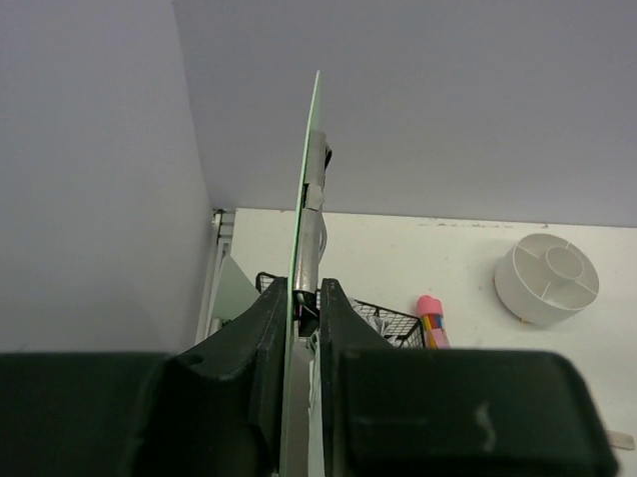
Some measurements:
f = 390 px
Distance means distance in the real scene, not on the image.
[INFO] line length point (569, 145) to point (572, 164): 2.0 inches
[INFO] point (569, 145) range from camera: 25.6 inches
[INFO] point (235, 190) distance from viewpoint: 29.0 inches
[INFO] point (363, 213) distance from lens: 31.3 inches
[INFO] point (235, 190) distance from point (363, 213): 10.0 inches
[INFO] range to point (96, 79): 12.3 inches
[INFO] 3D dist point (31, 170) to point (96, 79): 4.5 inches
